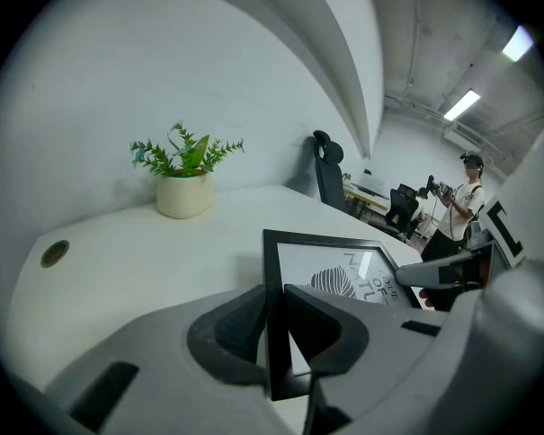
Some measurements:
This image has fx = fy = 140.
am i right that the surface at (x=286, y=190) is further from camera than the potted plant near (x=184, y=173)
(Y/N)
Y.
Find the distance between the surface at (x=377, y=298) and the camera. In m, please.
0.123 m.
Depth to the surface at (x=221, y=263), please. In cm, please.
17.3 cm.
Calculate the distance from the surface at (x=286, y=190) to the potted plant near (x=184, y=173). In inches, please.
15.9 in.
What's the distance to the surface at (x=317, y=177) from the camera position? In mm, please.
572 mm.
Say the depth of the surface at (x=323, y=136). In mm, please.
586 mm.
